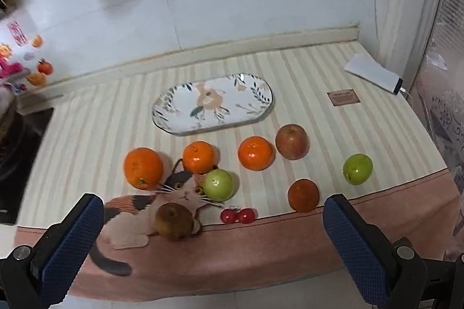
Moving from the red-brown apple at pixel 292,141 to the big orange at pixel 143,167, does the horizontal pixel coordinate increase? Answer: no
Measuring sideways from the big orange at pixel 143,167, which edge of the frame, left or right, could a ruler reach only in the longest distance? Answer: right
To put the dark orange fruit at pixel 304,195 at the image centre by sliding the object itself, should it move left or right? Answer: left
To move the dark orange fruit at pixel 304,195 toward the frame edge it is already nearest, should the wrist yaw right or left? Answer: left
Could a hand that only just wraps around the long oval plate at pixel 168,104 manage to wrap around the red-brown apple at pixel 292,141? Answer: yes
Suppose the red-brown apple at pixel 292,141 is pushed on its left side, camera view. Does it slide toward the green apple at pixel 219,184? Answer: no
